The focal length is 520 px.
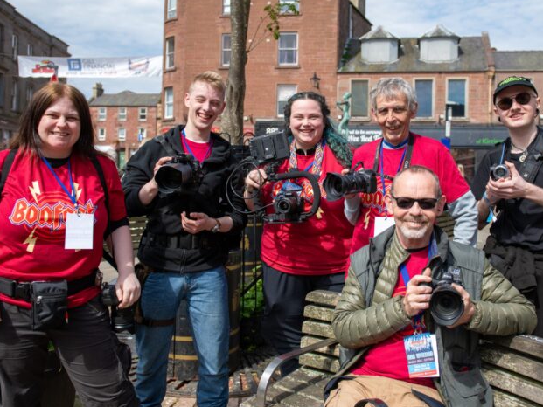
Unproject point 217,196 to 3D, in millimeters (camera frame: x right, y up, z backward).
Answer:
(-294, 36, -2847)

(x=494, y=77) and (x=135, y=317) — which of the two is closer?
(x=135, y=317)

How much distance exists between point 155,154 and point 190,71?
1022 inches

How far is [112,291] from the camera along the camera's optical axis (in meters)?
2.36

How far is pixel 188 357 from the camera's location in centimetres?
375

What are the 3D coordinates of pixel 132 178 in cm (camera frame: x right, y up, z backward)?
(-73, 13, -278)

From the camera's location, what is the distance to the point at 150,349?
9.04 ft

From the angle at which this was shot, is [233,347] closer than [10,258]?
No

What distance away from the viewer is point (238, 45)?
4.99 meters

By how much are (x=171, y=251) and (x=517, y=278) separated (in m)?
1.71

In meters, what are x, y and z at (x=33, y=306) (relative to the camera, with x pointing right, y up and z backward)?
(-0.96, -0.42, -2.15)

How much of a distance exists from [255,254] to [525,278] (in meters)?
2.66

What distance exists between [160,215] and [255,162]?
23.0 inches

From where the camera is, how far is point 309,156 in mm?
2989

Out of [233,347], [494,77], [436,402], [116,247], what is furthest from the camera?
[494,77]

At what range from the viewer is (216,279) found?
2810 millimetres

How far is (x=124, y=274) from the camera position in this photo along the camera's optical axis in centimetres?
245

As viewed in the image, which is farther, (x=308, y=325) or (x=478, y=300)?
(x=308, y=325)

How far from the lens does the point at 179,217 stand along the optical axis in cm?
274

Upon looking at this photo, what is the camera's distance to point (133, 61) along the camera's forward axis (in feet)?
58.1

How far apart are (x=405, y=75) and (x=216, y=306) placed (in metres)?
26.1

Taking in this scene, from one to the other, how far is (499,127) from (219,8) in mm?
15824

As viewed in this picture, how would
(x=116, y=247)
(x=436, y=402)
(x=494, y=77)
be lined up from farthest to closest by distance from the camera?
(x=494, y=77), (x=116, y=247), (x=436, y=402)
